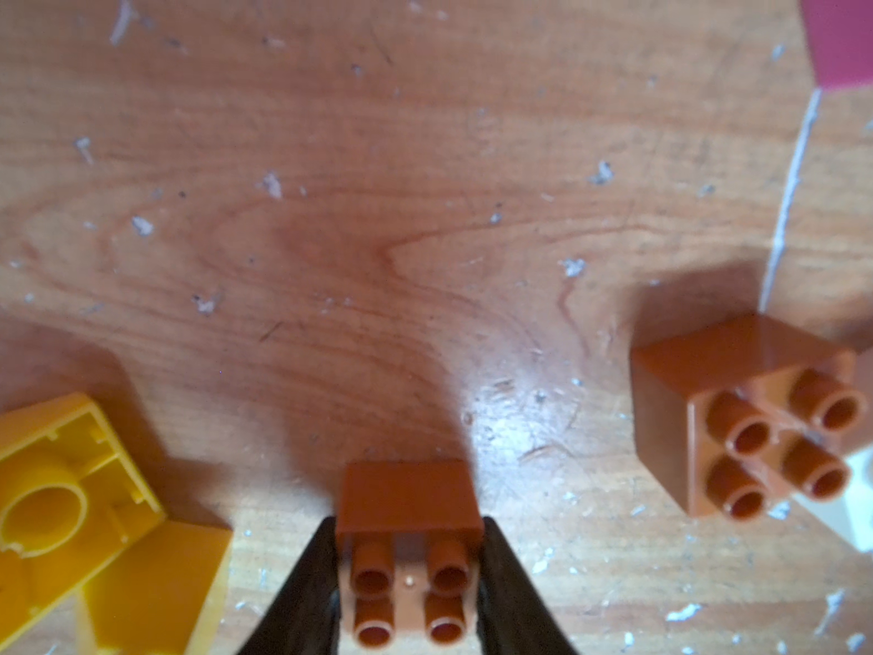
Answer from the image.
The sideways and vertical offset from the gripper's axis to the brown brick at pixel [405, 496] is 0.001 metres right and 0.016 metres up.
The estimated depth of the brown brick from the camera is 0.086 metres.
